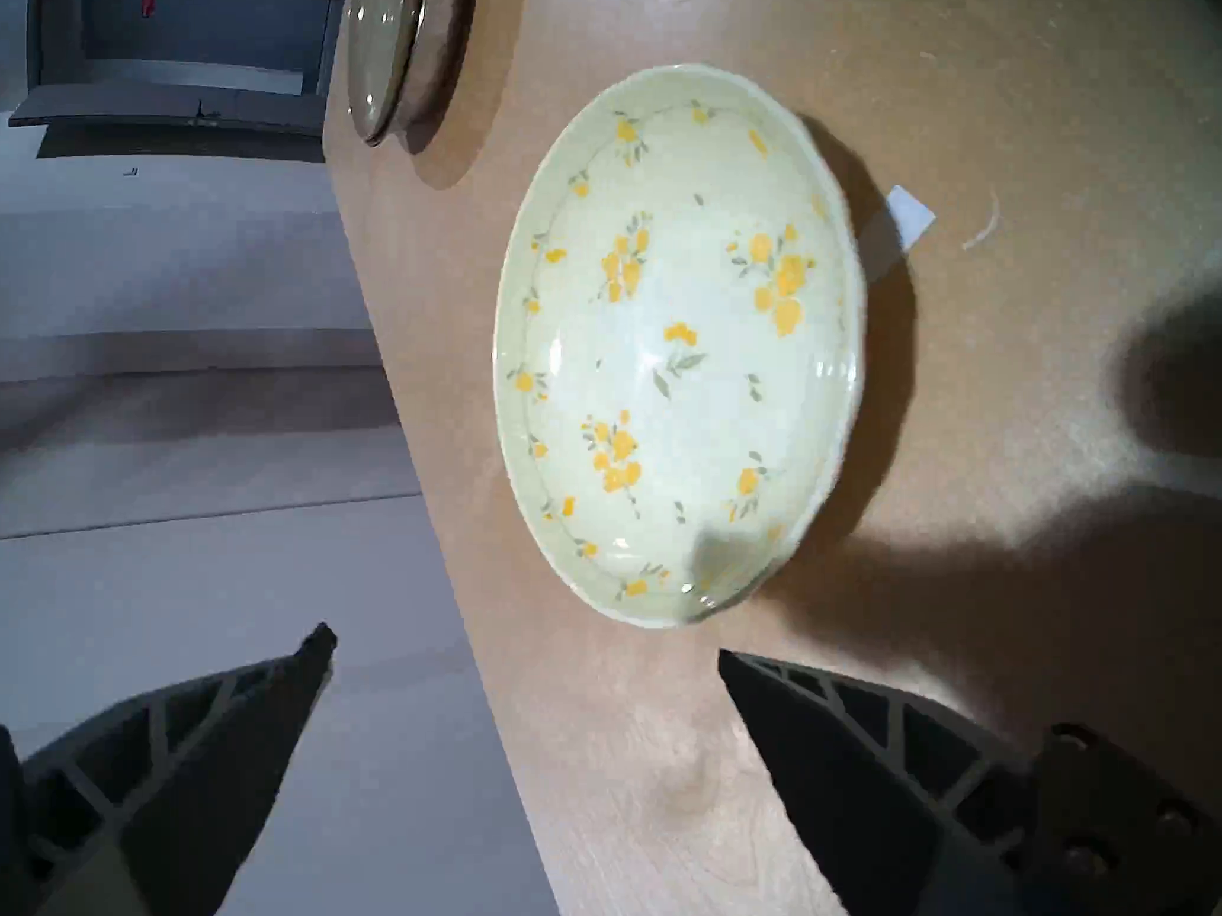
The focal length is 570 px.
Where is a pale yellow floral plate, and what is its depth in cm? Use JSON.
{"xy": [683, 290], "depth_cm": 20.0}
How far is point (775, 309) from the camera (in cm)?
16.7
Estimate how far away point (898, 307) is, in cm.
14.2
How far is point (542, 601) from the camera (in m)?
0.33
